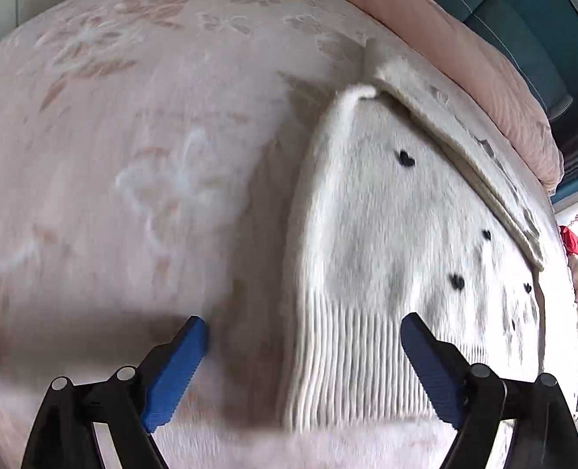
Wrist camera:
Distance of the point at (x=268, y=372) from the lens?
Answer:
Depth: 11.3 centimetres.
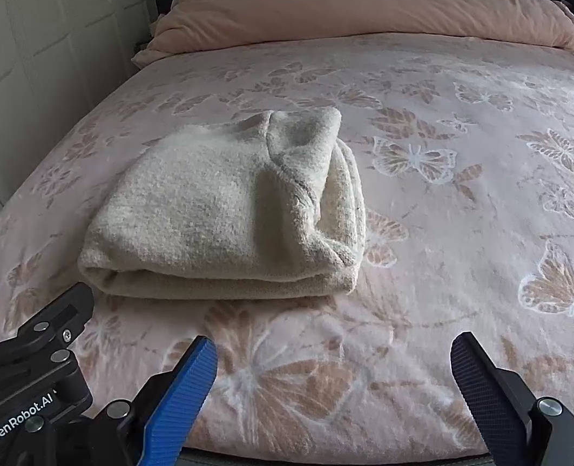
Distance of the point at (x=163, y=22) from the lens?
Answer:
Depth: 92.5 centimetres.
